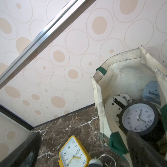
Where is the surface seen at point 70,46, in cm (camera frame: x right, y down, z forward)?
(-6.1, -15.7, 42.5)

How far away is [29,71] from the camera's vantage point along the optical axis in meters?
0.530

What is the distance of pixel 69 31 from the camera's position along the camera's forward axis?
0.387m

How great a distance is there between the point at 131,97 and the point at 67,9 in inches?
16.05

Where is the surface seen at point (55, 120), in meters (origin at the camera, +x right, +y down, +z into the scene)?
(-0.203, 0.253, 0.682)

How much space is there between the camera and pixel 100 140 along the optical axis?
361mm

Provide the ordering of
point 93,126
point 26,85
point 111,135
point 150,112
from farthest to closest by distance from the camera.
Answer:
1. point 26,85
2. point 93,126
3. point 150,112
4. point 111,135

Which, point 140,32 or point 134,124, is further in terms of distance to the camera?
point 140,32

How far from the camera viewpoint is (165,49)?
0.383m

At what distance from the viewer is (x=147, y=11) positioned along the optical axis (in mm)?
323

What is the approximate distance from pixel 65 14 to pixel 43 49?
0.191 metres

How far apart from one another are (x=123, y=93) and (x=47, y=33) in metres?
0.400

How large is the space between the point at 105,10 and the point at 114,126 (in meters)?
0.359

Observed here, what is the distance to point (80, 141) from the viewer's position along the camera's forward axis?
0.426m

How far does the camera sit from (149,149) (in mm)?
69

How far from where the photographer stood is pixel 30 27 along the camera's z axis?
1.289 feet

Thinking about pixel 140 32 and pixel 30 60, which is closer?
pixel 140 32
